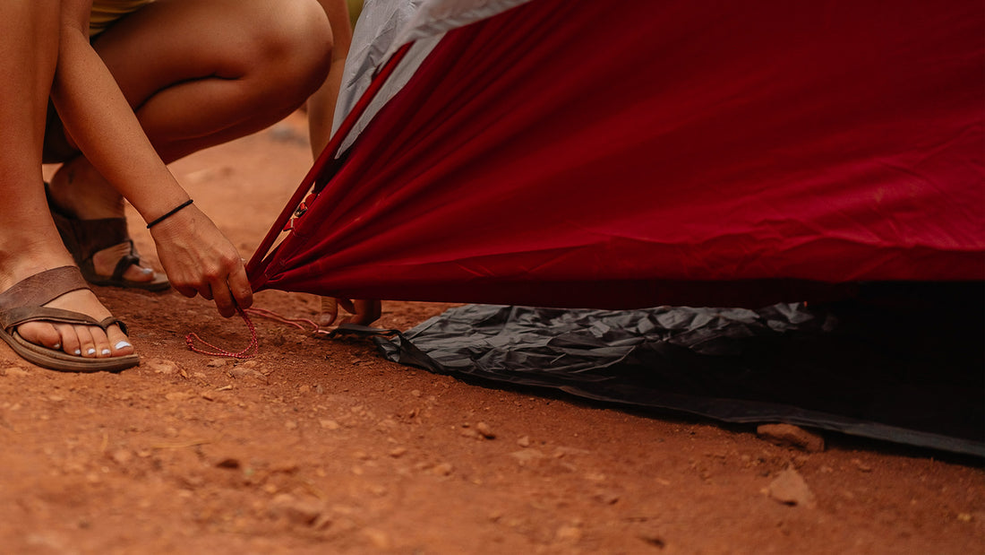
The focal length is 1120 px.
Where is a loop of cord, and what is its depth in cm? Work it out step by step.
Location: (252, 333)
Edges: (190, 350), (313, 321)
Span in the image = √((313 − 190)² + (350 − 321)²) = 126 px
Actual span ≈ 11.2 cm
Depth = focal length × actual span / span in the image = 1120 × 11.2 / 126 = 99.6 cm
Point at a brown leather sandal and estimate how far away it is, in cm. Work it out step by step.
Location: (98, 241)
Edges: (46, 191), (163, 290)
Span in the image = √((163 − 46)² + (290 − 191)²) = 153 px
Actual span ≈ 15.7 cm
Depth = focal length × actual span / span in the image = 1120 × 15.7 / 153 = 114.9 cm
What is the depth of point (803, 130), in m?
0.850
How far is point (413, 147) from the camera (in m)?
0.931
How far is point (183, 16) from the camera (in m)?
1.068
